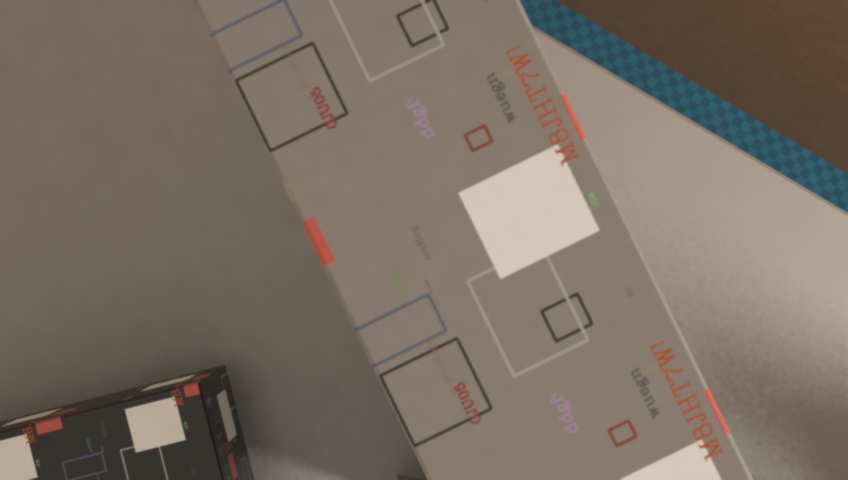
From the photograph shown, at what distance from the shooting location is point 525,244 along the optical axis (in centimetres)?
18.0

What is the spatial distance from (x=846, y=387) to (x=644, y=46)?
961mm

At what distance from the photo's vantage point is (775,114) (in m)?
1.34

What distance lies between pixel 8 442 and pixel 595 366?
0.33 m

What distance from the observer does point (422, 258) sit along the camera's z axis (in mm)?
180

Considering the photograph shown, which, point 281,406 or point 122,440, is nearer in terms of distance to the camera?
point 122,440

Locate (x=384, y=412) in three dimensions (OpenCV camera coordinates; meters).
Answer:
(-0.019, 0.083, 0.485)

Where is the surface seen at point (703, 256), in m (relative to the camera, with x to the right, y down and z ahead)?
(0.135, 0.008, 0.484)

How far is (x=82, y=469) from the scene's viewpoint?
0.43 meters

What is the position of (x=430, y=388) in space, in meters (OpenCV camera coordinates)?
(0.001, 0.027, 0.180)

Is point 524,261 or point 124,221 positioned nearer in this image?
point 524,261

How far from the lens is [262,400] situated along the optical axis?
0.48 metres

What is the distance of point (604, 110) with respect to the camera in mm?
484

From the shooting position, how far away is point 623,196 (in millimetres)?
484

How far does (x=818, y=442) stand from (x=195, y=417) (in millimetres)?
294

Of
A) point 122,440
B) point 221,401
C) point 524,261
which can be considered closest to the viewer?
point 524,261

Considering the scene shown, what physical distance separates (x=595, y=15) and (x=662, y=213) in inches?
37.07

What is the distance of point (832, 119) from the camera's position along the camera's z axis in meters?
1.23

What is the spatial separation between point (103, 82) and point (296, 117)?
336 mm

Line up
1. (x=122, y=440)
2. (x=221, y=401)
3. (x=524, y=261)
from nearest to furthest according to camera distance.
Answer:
(x=524, y=261), (x=122, y=440), (x=221, y=401)

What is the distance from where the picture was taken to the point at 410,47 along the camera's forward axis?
0.18 m

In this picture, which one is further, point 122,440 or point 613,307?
point 122,440

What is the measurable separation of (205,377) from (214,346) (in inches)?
1.82
